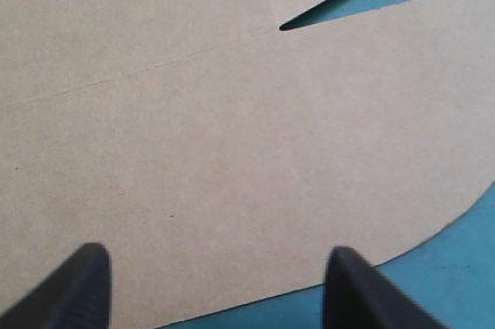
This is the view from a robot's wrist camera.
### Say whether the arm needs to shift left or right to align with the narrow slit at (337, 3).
Looks like right.

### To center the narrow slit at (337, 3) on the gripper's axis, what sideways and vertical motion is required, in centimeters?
Shift 5 centimeters right and 4 centimeters up.

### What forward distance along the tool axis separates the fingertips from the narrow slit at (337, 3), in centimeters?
14 centimeters forward.

